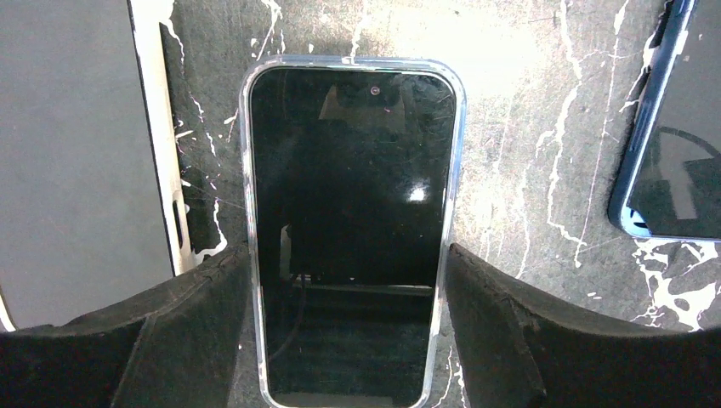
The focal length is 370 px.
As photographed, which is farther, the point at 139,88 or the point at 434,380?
the point at 434,380

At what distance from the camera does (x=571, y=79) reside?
0.430ft

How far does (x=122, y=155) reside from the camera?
135 millimetres

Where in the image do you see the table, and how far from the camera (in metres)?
[527,127], 0.136 metres

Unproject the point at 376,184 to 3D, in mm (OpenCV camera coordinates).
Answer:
(8, -8, 133)

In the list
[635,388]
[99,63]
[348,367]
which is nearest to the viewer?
[635,388]

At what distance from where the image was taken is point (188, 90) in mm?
129

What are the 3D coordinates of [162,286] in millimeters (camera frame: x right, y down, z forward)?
(-51, 21, 97)

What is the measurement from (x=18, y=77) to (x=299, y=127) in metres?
0.100

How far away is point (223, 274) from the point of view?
0.110 m

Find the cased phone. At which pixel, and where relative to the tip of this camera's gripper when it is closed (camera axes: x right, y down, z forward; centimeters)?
[353,229], offset (0.2, -0.9, -1.0)

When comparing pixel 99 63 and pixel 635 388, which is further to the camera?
pixel 99 63

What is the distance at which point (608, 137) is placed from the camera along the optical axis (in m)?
0.138

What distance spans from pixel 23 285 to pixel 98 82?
95 mm

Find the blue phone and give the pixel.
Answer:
[672, 127]

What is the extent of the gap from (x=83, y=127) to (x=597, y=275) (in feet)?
0.699

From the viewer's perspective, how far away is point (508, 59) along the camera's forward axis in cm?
12.8

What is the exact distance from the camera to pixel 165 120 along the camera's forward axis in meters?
0.127

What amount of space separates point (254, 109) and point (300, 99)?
15 mm

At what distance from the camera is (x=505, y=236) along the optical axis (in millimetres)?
151
